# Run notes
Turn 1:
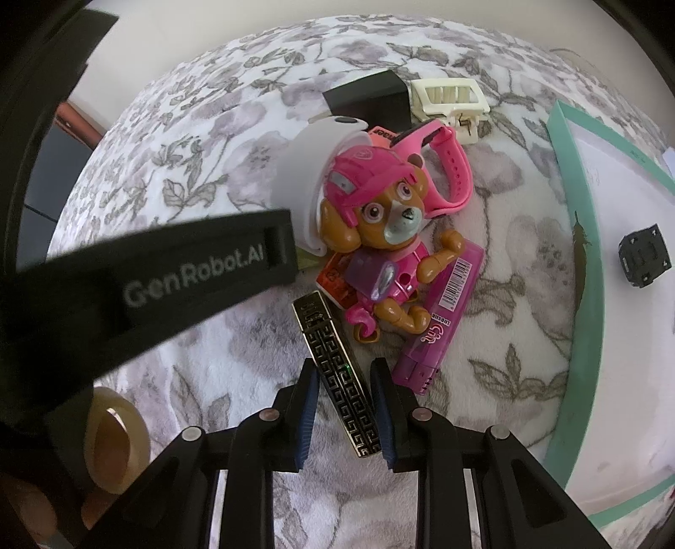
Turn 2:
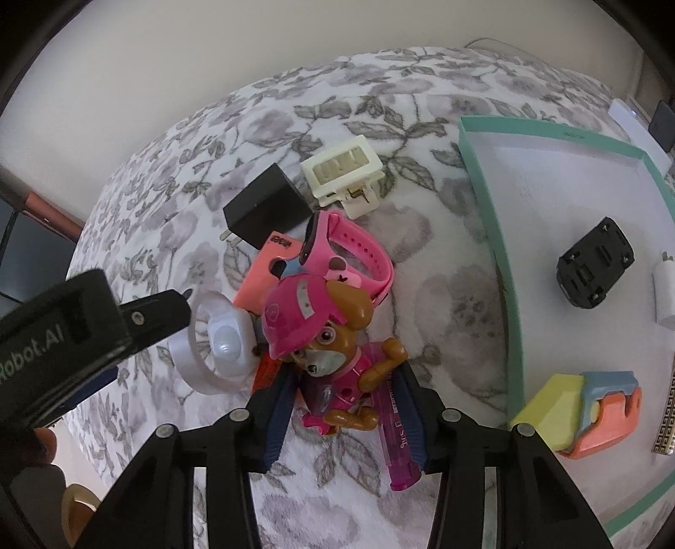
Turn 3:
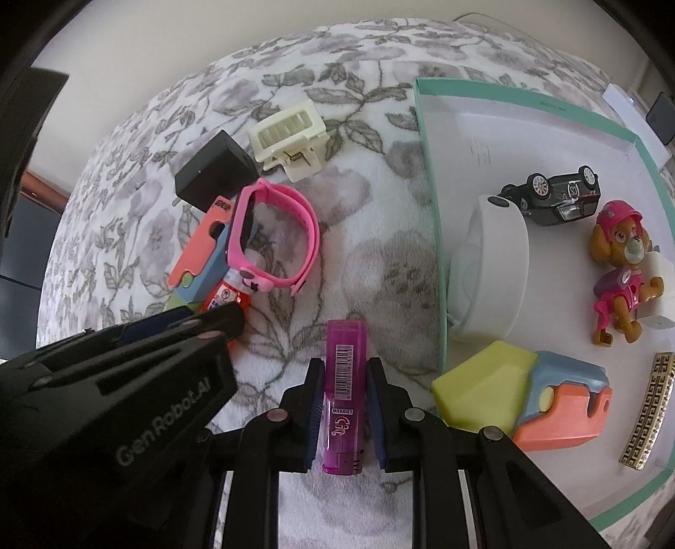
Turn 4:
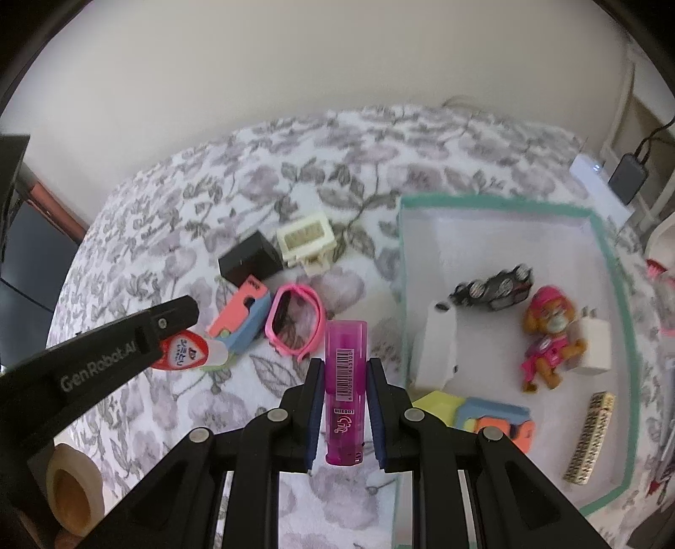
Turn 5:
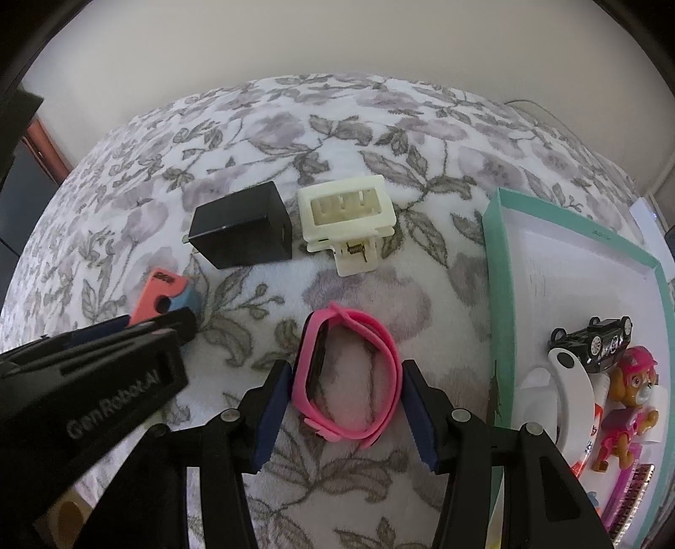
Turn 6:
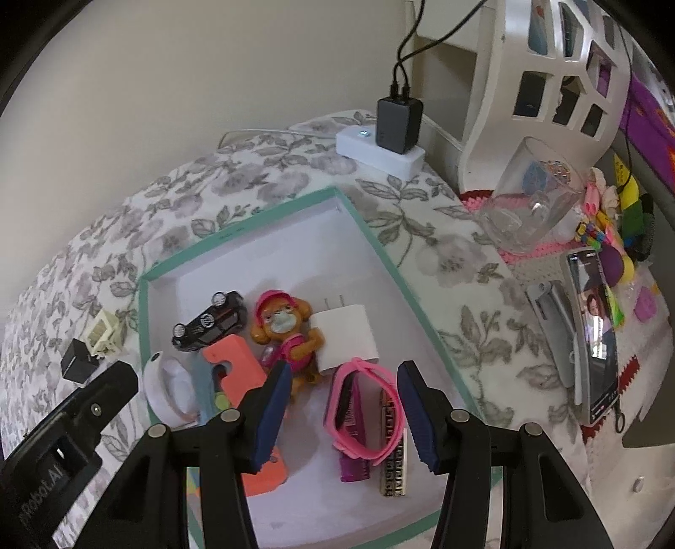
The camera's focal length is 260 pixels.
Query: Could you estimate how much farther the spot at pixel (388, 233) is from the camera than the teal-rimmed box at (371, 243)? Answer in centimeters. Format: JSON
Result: {"estimate_cm": 3.4}
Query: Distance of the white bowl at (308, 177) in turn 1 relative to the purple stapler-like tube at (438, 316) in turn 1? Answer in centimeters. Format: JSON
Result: {"estimate_cm": 8.3}
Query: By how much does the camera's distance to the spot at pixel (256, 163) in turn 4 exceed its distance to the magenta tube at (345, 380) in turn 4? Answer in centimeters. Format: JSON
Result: {"estimate_cm": 23.0}
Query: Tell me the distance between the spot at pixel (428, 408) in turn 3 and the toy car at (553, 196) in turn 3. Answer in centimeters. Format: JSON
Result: {"estimate_cm": 12.4}
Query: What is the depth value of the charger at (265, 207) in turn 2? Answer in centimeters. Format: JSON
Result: {"estimate_cm": 15.7}
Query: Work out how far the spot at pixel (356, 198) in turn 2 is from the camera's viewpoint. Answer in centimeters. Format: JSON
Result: {"estimate_cm": 16.4}
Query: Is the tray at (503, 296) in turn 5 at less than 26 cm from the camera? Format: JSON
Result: {"estimate": true}
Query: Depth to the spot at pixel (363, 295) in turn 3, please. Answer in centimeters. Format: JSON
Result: {"estimate_cm": 13.5}
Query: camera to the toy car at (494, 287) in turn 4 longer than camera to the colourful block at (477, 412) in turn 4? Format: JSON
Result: {"estimate": true}
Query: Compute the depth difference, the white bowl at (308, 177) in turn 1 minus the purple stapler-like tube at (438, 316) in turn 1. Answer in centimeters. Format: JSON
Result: {"estimate_cm": -3.1}
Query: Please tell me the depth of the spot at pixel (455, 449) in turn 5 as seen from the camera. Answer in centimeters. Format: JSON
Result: {"estimate_cm": 6.4}
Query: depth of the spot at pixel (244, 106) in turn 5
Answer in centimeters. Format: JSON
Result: {"estimate_cm": 25.7}
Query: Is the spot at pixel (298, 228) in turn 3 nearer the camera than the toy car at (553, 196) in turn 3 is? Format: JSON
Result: {"estimate": false}
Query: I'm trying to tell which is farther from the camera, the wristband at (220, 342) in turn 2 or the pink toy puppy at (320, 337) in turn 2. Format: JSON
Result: {"estimate": "wristband"}
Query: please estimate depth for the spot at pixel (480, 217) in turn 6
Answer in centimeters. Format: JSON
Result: {"estimate_cm": 26.5}
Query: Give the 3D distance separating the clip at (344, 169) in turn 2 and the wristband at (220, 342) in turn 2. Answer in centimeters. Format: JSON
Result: {"estimate_cm": 13.7}
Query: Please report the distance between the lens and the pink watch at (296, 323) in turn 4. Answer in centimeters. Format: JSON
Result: {"estimate_cm": 22.9}
